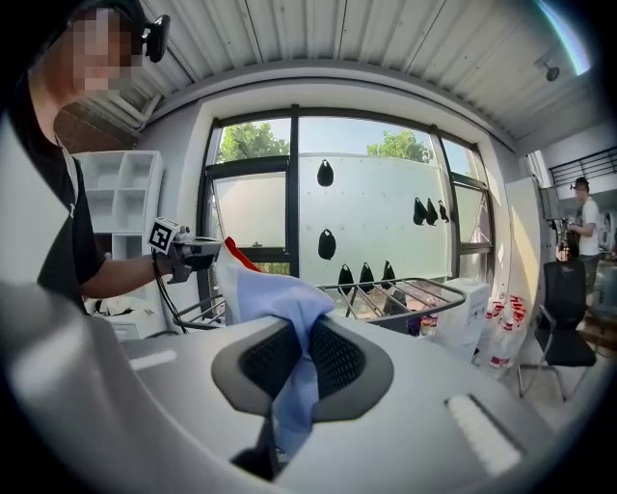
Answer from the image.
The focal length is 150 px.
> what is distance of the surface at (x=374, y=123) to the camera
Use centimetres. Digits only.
124.5
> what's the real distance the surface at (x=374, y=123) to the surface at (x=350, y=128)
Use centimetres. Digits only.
31.3
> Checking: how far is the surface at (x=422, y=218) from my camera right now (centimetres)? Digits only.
121.6
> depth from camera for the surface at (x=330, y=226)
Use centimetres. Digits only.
124.3
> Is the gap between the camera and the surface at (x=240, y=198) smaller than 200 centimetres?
yep
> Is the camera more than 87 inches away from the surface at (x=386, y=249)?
nope
